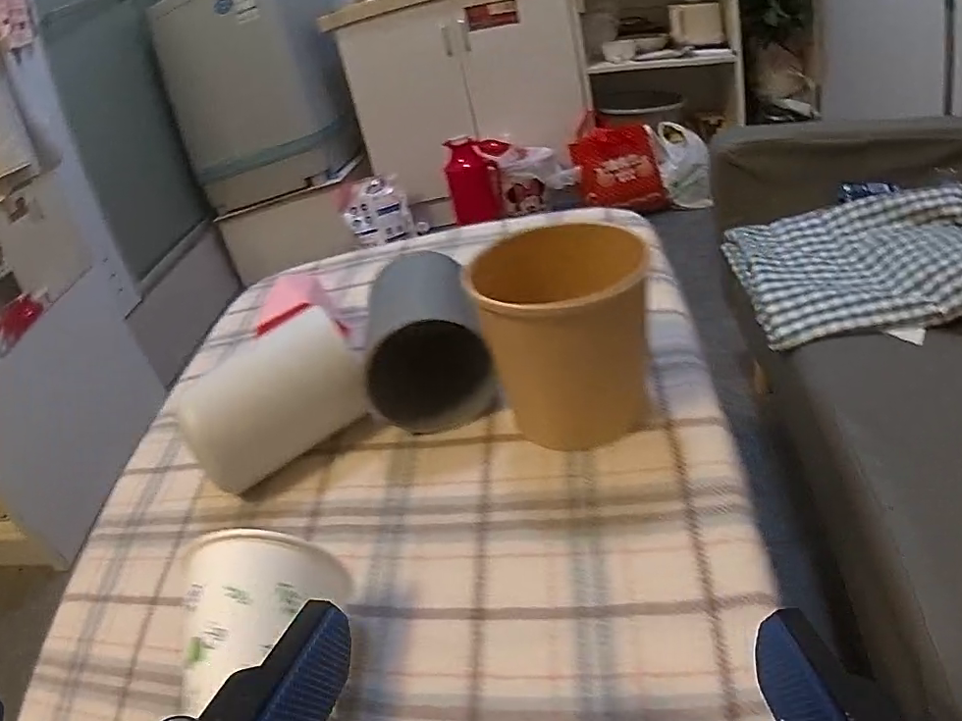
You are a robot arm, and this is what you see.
**The white cup seen at x=247, y=579 stays put while the grey cup seen at x=427, y=358 is moved to it. Is that move closer to the camera or farther from the camera?**
Closer

**Within the camera frame, is the white cup seen at x=247, y=579 situated up or down from the brown cup seen at x=585, y=344?**
Down

**In which direction, left or right, would the checked cloth seen at x=924, y=256 need to slide to be horizontally centred in this wrist-camera image?**
Left

**Moving the white cup seen at x=247, y=579 toward the checked cloth seen at x=924, y=256: is that a move to the left or to the right in this view?**
Right

**Does sliding the checked cloth seen at x=924, y=256 across to the white cup seen at x=247, y=579 bring it closer to the camera or take it farther from the camera?**
Closer

**If you use the grey cup seen at x=427, y=358 as a reference, is the brown cup seen at x=585, y=344 on the left or the right in the photo?**
Right

**Assess: is the brown cup seen at x=585, y=344 narrow enough for a finger spread of 4cm?**
No

